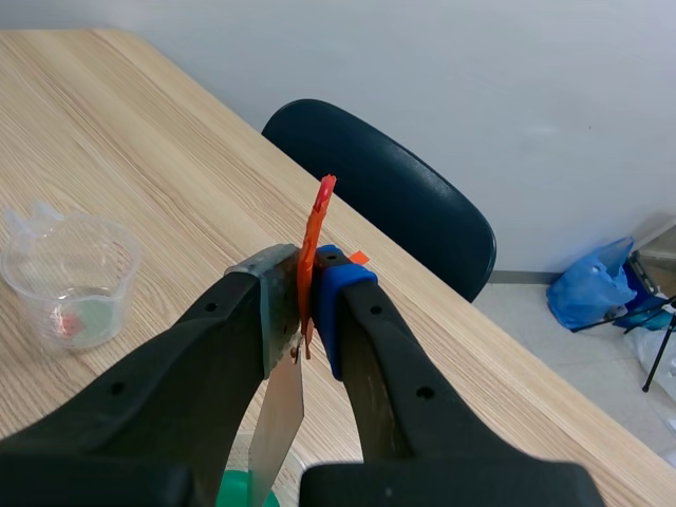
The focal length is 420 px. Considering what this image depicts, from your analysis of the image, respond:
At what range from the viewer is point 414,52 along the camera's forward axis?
0.92 metres

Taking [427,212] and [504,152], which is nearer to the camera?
[427,212]

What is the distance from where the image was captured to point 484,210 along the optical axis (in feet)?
4.60

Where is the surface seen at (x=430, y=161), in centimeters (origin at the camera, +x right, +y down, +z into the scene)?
(24.7, -25.8, 118.3)

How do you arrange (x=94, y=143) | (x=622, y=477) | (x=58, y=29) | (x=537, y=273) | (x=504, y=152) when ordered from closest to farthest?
1. (x=622, y=477)
2. (x=94, y=143)
3. (x=58, y=29)
4. (x=504, y=152)
5. (x=537, y=273)

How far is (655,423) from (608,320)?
0.41 metres

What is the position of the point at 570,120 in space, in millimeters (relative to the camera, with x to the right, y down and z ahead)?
(648, -372, 1170)

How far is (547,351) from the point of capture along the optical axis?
5.392 feet

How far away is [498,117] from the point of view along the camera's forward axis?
1.11 m

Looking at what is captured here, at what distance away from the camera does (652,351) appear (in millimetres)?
1751

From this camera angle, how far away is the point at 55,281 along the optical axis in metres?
0.39

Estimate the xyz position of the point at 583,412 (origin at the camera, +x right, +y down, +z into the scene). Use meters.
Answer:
(0.290, 0.196, 0.495)

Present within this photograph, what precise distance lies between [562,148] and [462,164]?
321mm

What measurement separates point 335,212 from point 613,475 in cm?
45.8

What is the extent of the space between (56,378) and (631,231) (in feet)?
6.42

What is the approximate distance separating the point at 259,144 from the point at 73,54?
0.34 metres

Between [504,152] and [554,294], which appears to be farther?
[554,294]

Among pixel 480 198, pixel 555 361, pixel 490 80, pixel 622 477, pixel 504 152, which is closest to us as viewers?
pixel 622 477

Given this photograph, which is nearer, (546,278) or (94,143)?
(94,143)

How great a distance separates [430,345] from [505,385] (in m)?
0.10

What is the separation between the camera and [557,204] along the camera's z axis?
4.763 ft

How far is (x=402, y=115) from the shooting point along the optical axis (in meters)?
1.05

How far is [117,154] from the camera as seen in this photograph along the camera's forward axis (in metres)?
0.54
